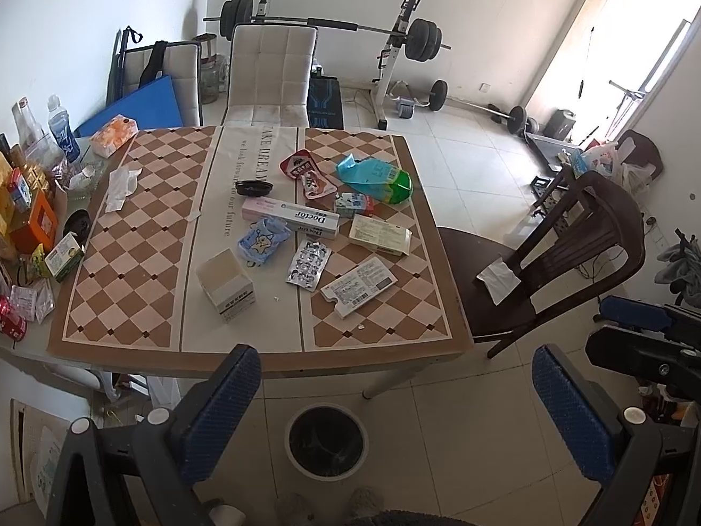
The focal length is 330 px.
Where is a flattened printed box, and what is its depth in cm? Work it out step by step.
Position in the image: (358, 285)
Opposite edges: (349, 271), (369, 300)
Span in the image = sqrt((369 - 349)^2 + (300 - 271)^2) = 35 px
True span ≈ 7.2 cm
Depth = focal length * true span / span in the image = 330 * 7.2 / 35 = 67.9 cm
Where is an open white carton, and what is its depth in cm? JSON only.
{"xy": [227, 284], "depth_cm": 48.5}
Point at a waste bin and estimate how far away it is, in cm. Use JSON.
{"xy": [326, 440], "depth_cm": 98.7}
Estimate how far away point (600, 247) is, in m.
0.965
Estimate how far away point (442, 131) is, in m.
2.548
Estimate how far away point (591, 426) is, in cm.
7.0
